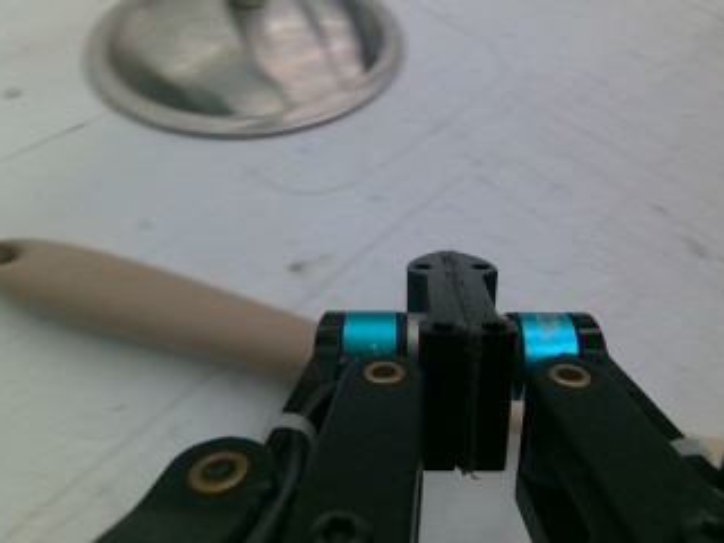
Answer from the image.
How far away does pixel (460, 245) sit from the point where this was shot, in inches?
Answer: Roughly 6.8 in.
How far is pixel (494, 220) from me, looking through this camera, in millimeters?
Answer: Roughly 179 mm.
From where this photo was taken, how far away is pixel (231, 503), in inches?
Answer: Roughly 2.0 in.
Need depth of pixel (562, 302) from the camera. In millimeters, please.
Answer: Roughly 159 mm.
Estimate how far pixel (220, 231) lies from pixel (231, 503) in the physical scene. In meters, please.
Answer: Roughly 0.135 m.
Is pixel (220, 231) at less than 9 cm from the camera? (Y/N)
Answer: N.
